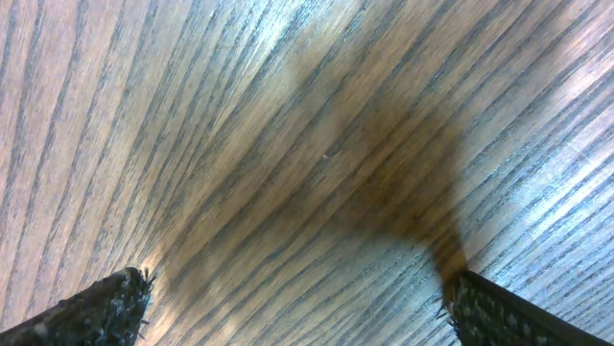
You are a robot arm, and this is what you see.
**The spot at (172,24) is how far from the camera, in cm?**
8

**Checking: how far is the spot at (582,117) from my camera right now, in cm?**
8

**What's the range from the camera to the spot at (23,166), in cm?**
11

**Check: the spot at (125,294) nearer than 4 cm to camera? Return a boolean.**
false

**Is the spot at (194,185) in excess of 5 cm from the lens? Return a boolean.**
true

